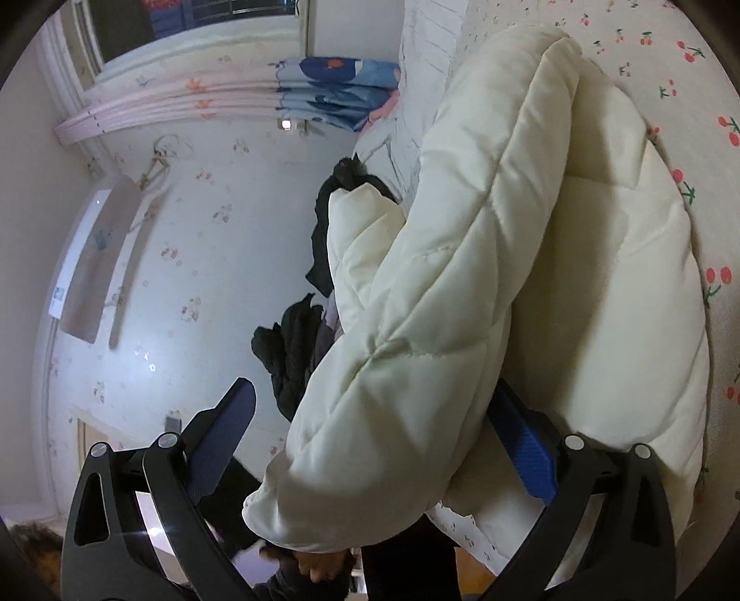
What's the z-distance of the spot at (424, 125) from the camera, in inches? 23 inches from the camera.
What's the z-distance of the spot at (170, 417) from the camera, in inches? 42 inches from the camera.
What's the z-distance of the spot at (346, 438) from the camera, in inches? 3 inches from the camera.
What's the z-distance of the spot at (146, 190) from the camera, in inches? 57 inches from the camera.
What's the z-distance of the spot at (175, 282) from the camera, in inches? 52 inches from the camera.
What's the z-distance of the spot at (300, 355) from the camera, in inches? 32 inches from the camera.
